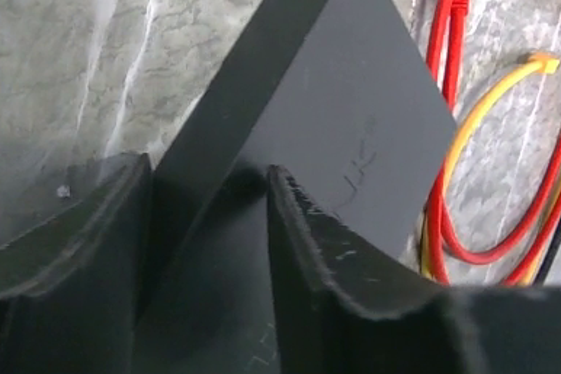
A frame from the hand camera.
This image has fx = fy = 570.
> Does reaching the switch @ (350, 90) mean moving the hand left or right?
right
> how far ahead along the gripper direction is the switch @ (350, 90)
Give it in cm. Round it. Just the number.
3
